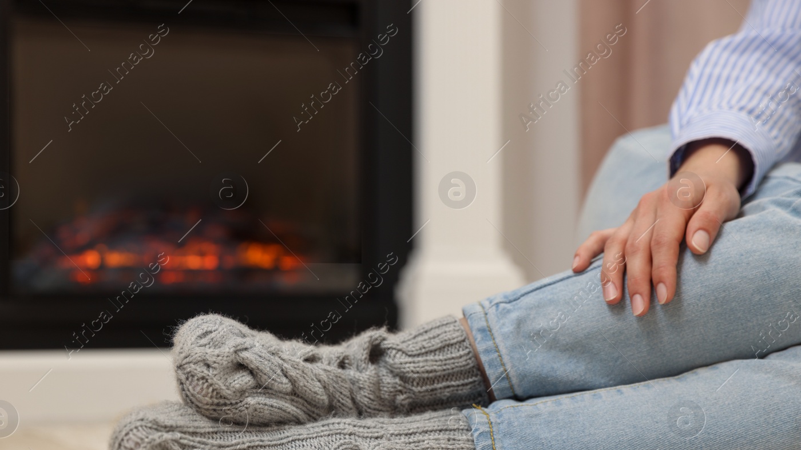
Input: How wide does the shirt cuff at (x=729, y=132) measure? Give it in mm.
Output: 86
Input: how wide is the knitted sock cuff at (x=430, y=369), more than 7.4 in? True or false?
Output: False.
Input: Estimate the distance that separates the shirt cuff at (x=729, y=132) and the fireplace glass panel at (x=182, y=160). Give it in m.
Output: 1.207
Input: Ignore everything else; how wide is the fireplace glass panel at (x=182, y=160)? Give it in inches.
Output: 24.0
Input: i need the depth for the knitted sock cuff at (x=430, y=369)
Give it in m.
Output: 0.912
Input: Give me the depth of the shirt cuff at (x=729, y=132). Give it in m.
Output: 0.975
